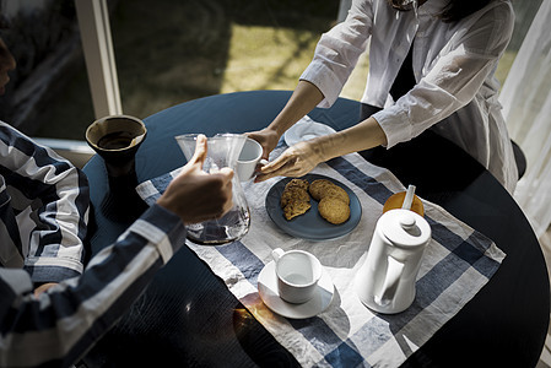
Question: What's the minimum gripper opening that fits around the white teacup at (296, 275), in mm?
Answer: It measures about 95 mm.

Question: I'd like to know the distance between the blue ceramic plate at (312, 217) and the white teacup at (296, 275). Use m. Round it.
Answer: That's roughly 0.18 m.

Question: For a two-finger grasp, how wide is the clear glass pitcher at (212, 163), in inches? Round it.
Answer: Roughly 5 in.

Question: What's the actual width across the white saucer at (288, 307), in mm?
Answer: My estimate is 131 mm.

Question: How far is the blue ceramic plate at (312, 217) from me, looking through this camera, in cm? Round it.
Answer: Close to 142 cm.

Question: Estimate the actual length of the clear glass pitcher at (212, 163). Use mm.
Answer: Roughly 204 mm.

